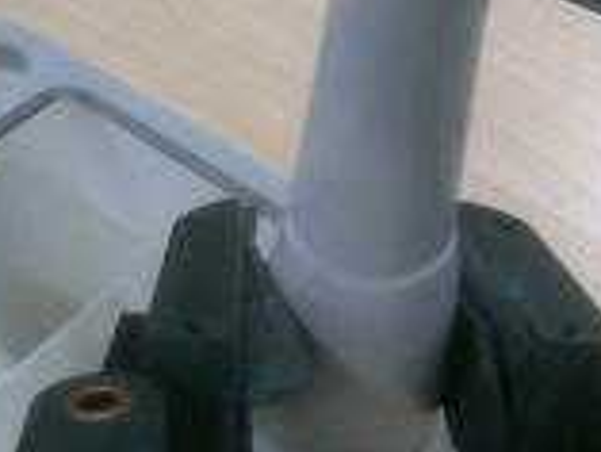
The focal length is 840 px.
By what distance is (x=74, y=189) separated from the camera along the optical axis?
0.197m

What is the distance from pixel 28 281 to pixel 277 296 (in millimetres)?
153

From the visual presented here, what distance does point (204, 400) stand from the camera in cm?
7.3

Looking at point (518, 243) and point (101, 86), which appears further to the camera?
point (101, 86)

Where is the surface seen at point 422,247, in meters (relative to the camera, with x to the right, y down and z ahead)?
(0.012, 0.002, 0.083)

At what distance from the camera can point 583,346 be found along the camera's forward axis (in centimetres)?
7.4

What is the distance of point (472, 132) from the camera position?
323 millimetres

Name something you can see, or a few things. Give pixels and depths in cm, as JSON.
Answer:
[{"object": "utensil", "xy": [403, 40], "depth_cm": 7.3}]

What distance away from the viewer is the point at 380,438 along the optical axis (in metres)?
0.093

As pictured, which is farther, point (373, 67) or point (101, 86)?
point (101, 86)

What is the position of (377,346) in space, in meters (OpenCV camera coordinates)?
(0.008, 0.012, 0.087)

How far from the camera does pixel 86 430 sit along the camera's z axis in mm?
65

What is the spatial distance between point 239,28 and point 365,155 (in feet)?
0.987

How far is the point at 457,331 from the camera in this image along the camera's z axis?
3.60 inches

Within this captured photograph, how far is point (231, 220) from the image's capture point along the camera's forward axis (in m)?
0.097

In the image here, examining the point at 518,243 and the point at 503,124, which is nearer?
the point at 518,243

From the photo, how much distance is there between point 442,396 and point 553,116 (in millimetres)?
256

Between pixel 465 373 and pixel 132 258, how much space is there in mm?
133
